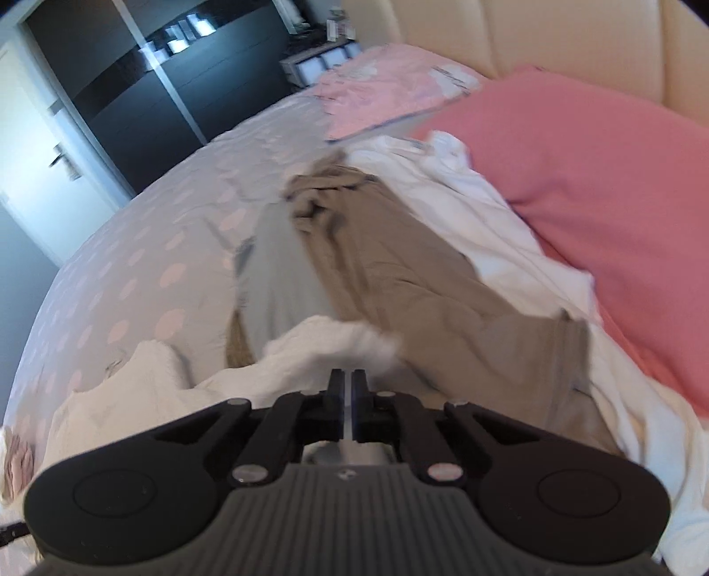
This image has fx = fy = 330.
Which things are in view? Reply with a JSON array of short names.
["bed", "bedspread", "pillows", "brown garment", "white cloth", "grey cloth", "padded headboard", "door", "dark glossy wardrobe", "black gripper"]
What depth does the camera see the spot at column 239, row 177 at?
Maybe 82.5 cm.
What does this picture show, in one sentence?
A black gripper is held over a bed strewn with clothes and pillows, with a dark glossy wardrobe and a white door in the background.
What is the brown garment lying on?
It is lying on the bed.
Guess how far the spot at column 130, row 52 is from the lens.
138.7 cm.
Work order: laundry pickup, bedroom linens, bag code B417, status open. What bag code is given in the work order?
B417
